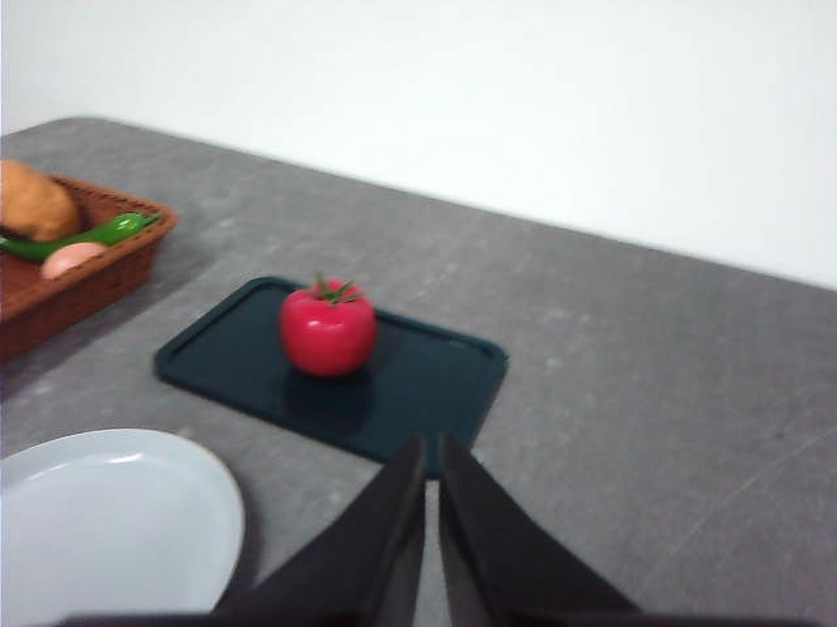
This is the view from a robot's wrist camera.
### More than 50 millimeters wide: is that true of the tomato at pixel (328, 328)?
yes

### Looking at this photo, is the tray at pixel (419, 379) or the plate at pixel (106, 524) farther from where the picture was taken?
tray

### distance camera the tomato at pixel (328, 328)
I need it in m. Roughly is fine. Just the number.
0.45

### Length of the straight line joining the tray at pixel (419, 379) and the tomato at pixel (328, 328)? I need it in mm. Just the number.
94

